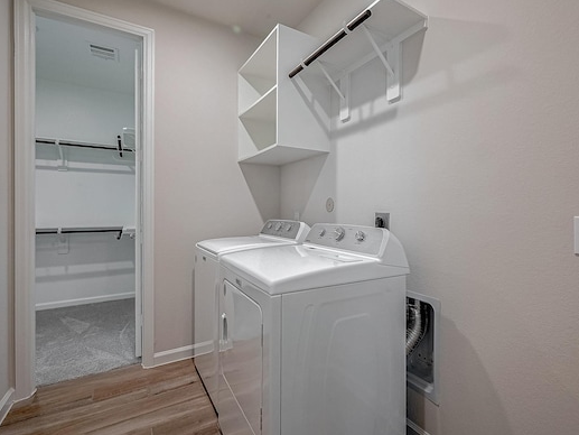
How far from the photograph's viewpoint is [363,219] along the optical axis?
1664 millimetres

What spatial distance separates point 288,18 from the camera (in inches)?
89.2

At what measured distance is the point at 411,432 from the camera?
4.51ft

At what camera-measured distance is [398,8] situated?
1236 millimetres

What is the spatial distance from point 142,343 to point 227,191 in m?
1.26

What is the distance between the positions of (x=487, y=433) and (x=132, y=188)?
3.97 metres

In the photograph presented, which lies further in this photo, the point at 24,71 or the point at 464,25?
the point at 24,71

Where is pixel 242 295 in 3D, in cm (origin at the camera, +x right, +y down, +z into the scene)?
(-18, 31, 121)

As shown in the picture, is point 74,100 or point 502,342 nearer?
point 502,342

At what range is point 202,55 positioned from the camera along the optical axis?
2.31 m

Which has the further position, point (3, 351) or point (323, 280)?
point (3, 351)

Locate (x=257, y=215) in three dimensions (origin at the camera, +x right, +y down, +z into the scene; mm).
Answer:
(-267, -17, 2565)

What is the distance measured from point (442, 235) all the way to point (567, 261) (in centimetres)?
43

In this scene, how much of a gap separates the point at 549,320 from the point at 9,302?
2.62m

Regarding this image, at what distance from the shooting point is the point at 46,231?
3.21 metres

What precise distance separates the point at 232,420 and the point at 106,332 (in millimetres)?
1971

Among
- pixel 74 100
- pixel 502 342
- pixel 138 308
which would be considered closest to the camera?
pixel 502 342

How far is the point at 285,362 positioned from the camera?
3.26ft

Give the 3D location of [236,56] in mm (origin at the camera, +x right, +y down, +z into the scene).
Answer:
(-424, -1332, 2437)

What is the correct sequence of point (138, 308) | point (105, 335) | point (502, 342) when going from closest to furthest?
point (502, 342), point (138, 308), point (105, 335)

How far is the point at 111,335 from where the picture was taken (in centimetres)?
269

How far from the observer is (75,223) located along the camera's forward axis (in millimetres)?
3480

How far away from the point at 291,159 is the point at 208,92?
84 centimetres
